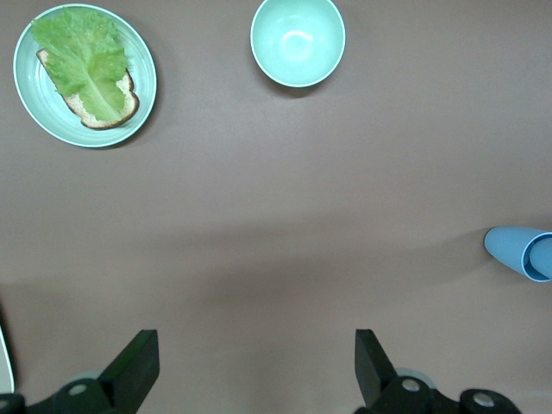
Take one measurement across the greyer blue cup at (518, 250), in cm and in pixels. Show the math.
Actual size ≈ 7.6 cm
Endpoints: (518, 227), (518, 272)
Size in pixels = 272 - 227 = 45 px
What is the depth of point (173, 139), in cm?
53.6
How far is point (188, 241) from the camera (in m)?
0.566
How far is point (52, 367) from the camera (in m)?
0.585
